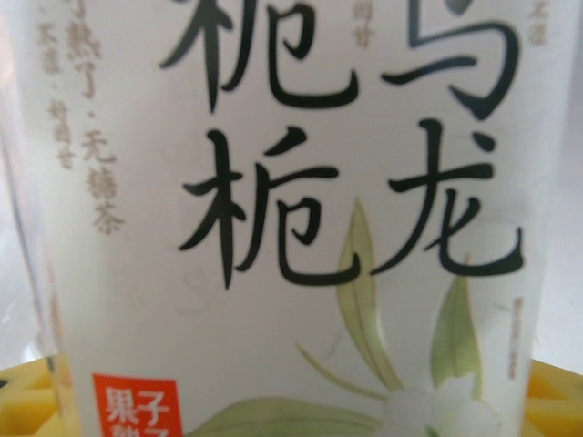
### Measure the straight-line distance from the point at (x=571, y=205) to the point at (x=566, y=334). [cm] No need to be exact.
7cm

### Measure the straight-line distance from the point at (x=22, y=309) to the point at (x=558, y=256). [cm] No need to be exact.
43cm

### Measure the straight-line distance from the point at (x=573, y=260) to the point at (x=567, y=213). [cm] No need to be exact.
3cm

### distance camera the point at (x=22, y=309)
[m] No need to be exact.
0.34m

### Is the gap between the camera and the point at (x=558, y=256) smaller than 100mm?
no

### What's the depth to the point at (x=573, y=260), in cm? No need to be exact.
19cm

